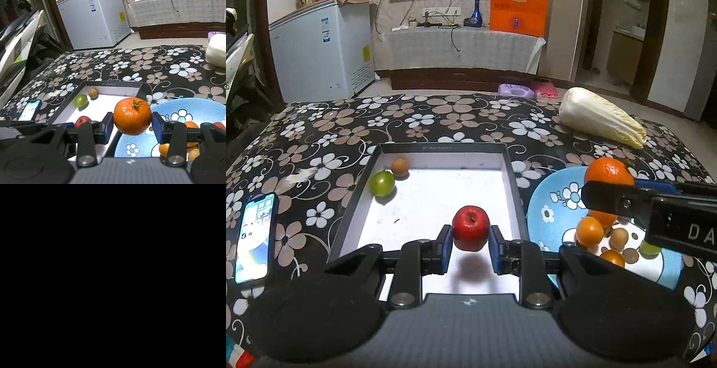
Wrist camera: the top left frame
If you measured from the camera, how much farther would the scooter @ (13, 47) be than the blue flowered plate @ (201, 109) in centimetres? A rough figure will do. Leave out the unit. 73
If you measured from the camera, how much farther would the white freezer @ (96, 17) be than the box @ (120, 85) in centimetres? A rough figure will do. Leave out the unit. 142
If you measured from the camera, how much farther would the point at (129, 42) be than the point at (193, 20) in centimetres? A rough figure will do. Leave out the unit. 60
If you measured from the camera, how much farther would the point at (91, 86) be than the point at (180, 130) in centimetres? A rough figure will do. Leave out the unit. 32
If you measured from the camera, how much farther would the point at (173, 48) be than the point at (114, 89) in centimetres? A rough figure will do. Leave out the unit. 12
Which one is less deep in the scene, the point at (48, 39) or the large orange @ (132, 118)? large orange @ (132, 118)
how far is the scooter @ (13, 47) from the white freezer @ (96, 17) in real life
Answer in centimetres. A rough figure will do. Leave out the unit. 116
What distance separates the large orange @ (132, 118) from the box @ (120, 85) in centimetres? A rough figure will do. Leave out the unit. 23
